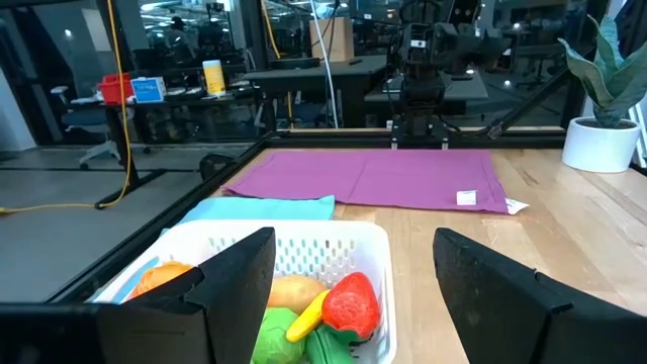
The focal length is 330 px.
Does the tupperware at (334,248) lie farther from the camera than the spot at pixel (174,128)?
no
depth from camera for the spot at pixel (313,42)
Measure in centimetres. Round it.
That's 122 centimetres.
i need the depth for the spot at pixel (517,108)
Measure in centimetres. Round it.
It's 66 centimetres away.
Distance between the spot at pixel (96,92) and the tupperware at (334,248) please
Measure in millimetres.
Straight line: 2833 millimetres.
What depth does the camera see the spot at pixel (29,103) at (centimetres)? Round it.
Approximately 396 centimetres.
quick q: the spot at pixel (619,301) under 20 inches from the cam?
yes
